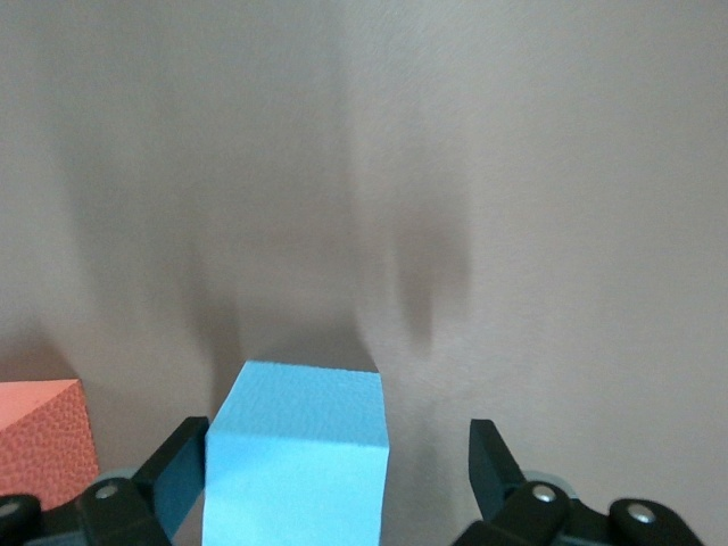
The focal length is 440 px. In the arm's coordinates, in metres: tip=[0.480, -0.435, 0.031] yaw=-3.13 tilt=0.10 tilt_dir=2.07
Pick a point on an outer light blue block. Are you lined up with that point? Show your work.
Outer light blue block: at (298, 456)
Where the gripper would land: (339, 444)
Error right in the picture ≈ -0.013 m
Error up in the picture ≈ 0.010 m, after correcting for the viewing angle (in raw pixels, the point is below the landing spot)
Picture right, in the arm's axes = (cos(yaw), sin(yaw)) = (cos(-3.13), sin(-3.13)) = (-1.000, -0.012)
Picture up, in the arm's axes = (-sin(yaw), cos(yaw)) = (0.012, -1.000)
Move = error right * picture right + error up * picture up = -0.013 * (-1.000, -0.012) + 0.010 * (0.012, -1.000) = (0.013, -0.010) m
Target = tip + move = (0.480, -0.435) + (0.013, -0.010) = (0.493, -0.445) m
Length of the move = sqrt(0.013^2 + (-0.010)^2) = 0.016 m
Lined up (within 0.02 m)? 0.016 < 0.02, so yes
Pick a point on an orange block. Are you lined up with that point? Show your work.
Orange block: at (40, 437)
Where the gripper would land: (339, 444)
Error right in the picture ≈ -0.115 m
Error up in the picture ≈ 0.003 m
Picture right, in the arm's axes = (cos(yaw), sin(yaw)) = (cos(-3.13), sin(-3.13)) = (-1.000, -0.012)
Picture up, in the arm's axes = (-sin(yaw), cos(yaw)) = (0.012, -1.000)
Move = error right * picture right + error up * picture up = -0.115 * (-1.000, -0.012) + 0.003 * (0.012, -1.000) = (0.115, -0.002) m
Target = tip + move = (0.480, -0.435) + (0.115, -0.002) = (0.595, -0.437) m
Length of the move = sqrt(0.115^2 + (-0.002)^2) = 0.115 m
Lined up (within 0.02 m)? 0.115 >= 0.02, so no
